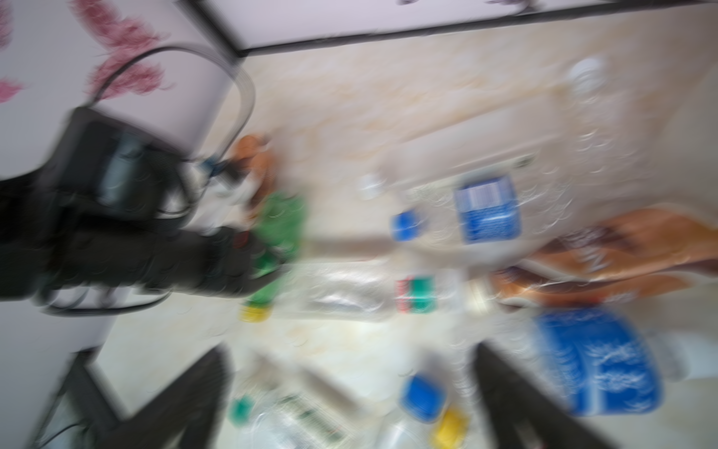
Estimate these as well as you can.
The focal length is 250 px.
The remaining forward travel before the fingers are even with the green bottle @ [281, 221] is 24.9 centimetres.
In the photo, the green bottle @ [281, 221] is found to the left of the gripper.
